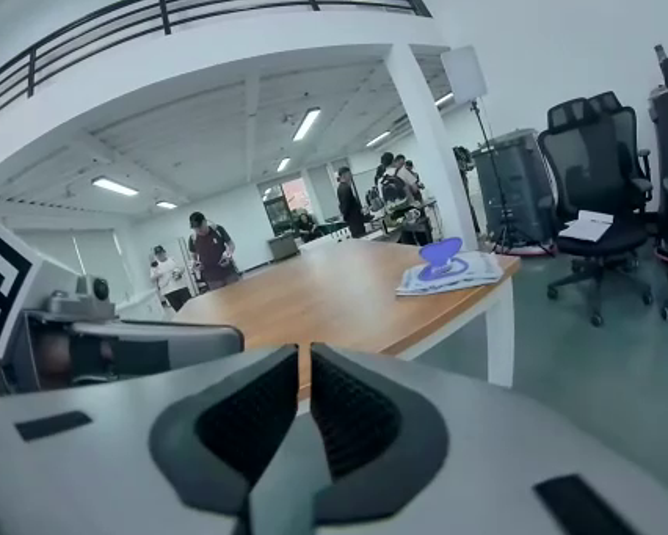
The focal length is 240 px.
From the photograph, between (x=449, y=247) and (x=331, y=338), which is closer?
(x=331, y=338)

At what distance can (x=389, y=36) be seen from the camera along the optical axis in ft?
5.844

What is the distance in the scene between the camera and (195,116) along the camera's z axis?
90.79 inches

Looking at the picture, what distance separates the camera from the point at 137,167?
9.153 ft

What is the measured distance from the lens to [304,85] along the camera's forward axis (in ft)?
8.513

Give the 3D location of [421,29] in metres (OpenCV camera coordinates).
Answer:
(1.135, -2.704, 1.895)

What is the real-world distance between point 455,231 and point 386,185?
3.606ft

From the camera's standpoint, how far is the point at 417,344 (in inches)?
17.21

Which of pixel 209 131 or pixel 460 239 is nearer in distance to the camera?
pixel 460 239

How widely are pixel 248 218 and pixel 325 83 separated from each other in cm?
347.8

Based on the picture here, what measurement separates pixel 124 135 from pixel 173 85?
54.09 inches

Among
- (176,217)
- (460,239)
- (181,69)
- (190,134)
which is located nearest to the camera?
(460,239)

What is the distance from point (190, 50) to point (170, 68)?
0.747 ft

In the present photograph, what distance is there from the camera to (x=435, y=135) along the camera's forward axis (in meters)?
2.115

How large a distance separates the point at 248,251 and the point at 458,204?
14.949ft

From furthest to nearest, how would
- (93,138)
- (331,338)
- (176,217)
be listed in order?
(176,217) > (93,138) > (331,338)

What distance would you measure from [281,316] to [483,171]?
2247 millimetres

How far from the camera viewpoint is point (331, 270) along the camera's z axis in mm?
911

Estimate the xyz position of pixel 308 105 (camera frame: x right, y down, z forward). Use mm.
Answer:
(-368, -2620, 3285)

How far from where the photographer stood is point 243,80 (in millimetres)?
1991

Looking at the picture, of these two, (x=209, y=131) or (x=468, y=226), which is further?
(x=209, y=131)

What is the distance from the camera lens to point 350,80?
9.361ft

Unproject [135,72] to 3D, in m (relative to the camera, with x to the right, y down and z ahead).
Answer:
(-1.549, -1.507, 1.086)
